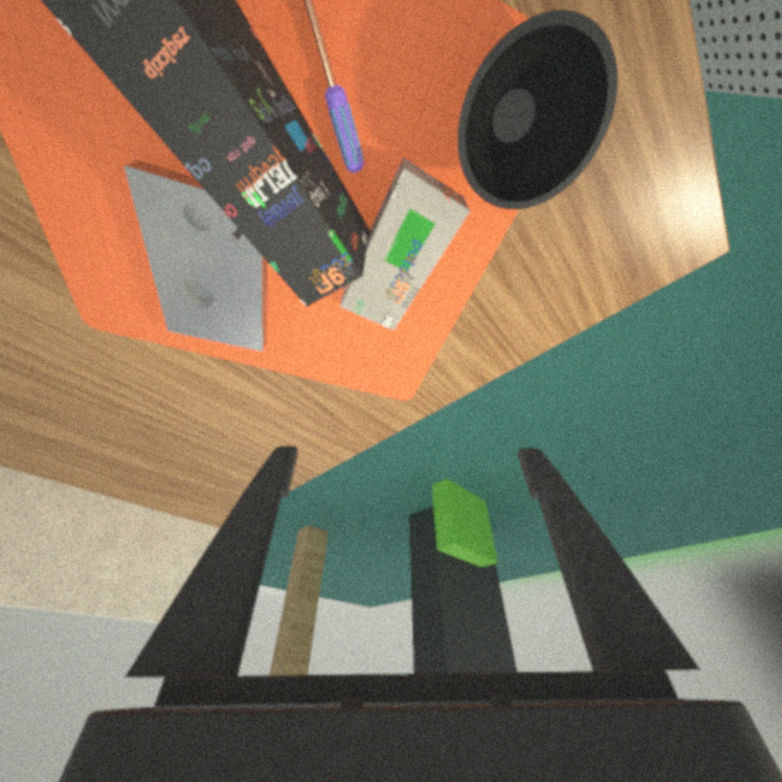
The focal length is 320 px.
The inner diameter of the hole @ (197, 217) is 2 centimeters.
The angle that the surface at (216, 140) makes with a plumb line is 90 deg.
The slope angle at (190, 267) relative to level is 0 deg.
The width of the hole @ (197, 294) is 3 centimeters.
